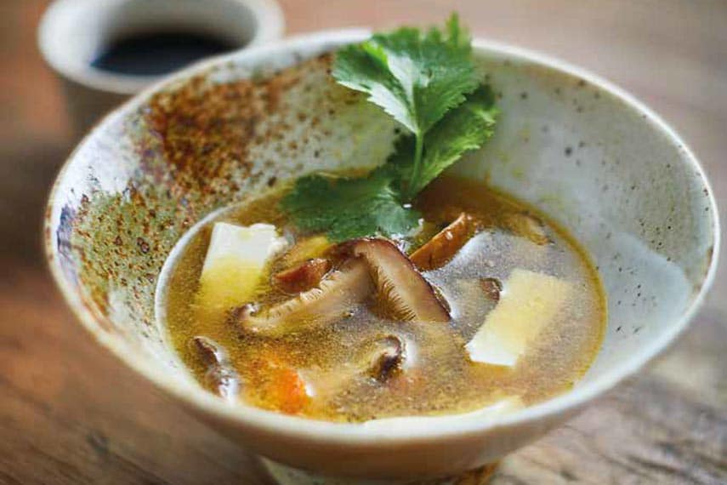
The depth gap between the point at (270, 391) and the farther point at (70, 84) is nine centimetres.
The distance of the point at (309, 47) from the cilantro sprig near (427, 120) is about four centimetres.
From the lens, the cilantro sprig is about thirty-four centimetres away.
